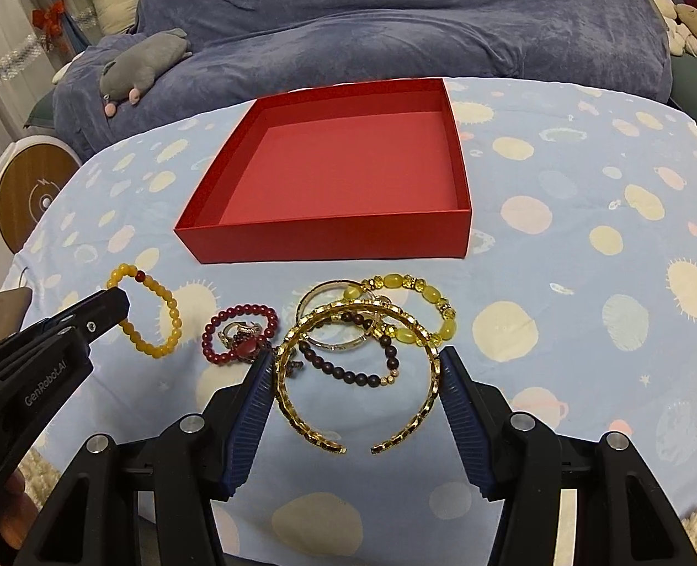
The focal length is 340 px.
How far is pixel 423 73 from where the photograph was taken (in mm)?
777

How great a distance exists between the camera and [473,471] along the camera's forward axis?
0.237ft

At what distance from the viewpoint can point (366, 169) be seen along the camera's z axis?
33.9 cm

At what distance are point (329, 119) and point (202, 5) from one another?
133.7 cm

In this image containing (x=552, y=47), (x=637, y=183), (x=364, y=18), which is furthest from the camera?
(x=364, y=18)

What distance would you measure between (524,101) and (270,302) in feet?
1.388

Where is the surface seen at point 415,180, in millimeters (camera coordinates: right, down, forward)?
(64, -98, 315)

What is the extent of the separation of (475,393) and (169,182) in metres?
0.463

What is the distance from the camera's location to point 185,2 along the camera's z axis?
1.022m

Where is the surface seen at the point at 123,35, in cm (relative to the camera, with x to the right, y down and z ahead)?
(-108.3, -115.7, 103.0)

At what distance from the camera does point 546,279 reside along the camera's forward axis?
0.229 m

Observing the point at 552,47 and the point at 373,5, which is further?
the point at 373,5

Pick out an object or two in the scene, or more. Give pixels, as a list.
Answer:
- gold open cuff bangle [355,387]
- yellow-green bead bracelet [410,304]
- dark red bead bracelet [245,329]

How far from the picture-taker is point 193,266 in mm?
307

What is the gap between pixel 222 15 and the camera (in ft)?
3.463

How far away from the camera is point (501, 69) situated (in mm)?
732

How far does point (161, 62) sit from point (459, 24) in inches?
41.08

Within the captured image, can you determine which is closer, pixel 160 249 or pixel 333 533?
pixel 333 533
